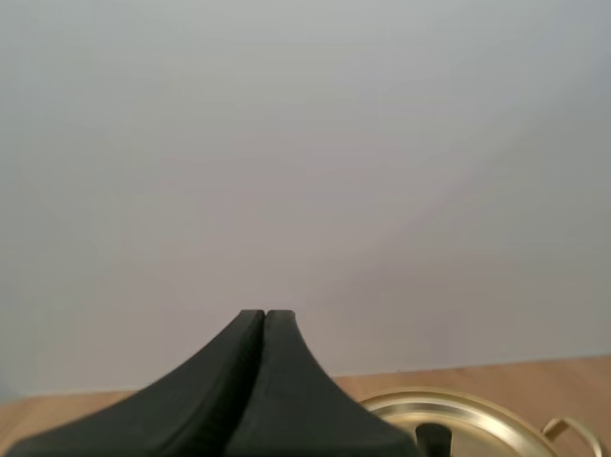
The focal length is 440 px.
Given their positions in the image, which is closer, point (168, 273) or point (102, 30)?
point (102, 30)

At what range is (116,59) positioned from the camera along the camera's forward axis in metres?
0.430

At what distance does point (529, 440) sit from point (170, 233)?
1.252 ft

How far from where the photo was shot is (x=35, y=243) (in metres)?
0.482

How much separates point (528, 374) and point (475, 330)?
76 millimetres

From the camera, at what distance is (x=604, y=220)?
492 mm

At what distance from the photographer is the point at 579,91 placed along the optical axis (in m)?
0.454

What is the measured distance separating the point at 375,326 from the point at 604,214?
0.968 ft

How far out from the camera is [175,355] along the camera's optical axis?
521mm

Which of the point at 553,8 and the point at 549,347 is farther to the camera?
the point at 549,347

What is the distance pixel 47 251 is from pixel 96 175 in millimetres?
106

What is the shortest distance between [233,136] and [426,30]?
8.81 inches

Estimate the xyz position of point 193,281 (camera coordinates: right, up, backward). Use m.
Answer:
(-0.127, -0.060, -0.498)

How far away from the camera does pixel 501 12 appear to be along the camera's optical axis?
0.430 m

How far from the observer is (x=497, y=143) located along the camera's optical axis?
1.529 feet

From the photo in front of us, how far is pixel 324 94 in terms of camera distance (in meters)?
0.447

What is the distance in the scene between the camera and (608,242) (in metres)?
0.499

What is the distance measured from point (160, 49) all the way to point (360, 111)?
0.687 ft

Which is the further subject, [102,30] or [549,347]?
[549,347]

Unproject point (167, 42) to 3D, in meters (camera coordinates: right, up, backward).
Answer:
(-0.136, 0.184, -0.427)

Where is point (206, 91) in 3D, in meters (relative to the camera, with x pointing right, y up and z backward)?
(-0.100, 0.140, -0.442)
